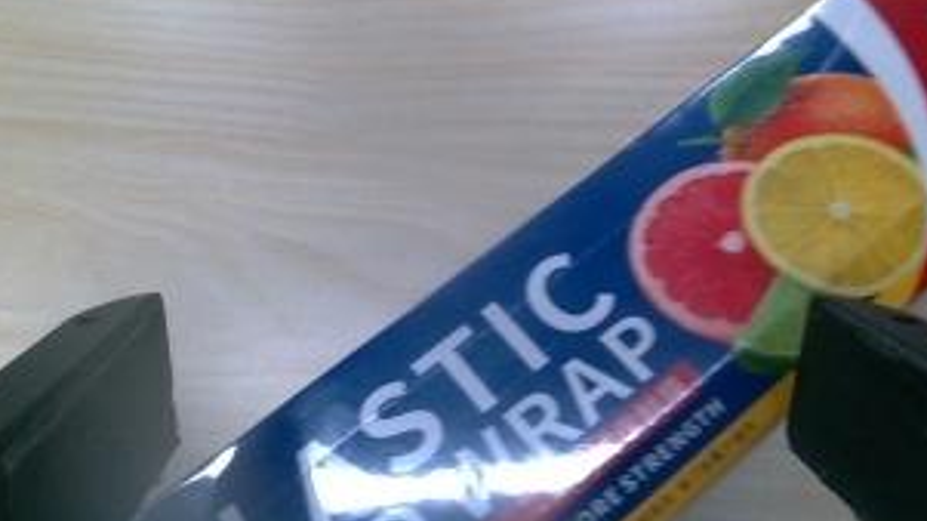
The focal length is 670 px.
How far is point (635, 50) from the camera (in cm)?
19.1
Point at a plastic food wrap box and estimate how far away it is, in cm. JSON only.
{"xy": [417, 513], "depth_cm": 9.8}
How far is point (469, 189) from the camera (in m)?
0.18
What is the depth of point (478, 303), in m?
0.11
